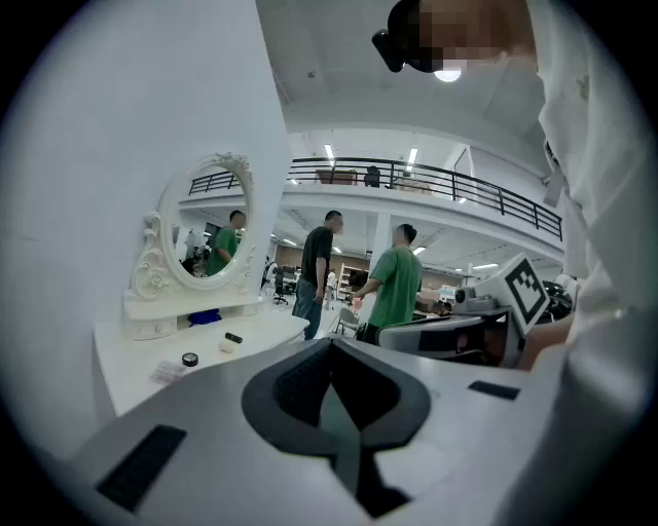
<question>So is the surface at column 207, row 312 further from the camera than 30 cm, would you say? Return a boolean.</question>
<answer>true</answer>
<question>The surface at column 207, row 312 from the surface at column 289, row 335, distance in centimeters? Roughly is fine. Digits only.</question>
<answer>42</answer>
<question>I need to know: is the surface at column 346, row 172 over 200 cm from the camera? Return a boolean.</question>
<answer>true</answer>
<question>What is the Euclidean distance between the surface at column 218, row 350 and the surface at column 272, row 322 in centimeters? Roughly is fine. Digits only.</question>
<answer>42</answer>
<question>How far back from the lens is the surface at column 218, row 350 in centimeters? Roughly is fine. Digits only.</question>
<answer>43</answer>
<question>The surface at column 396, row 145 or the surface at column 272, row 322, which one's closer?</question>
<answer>surface at column 272, row 322</answer>
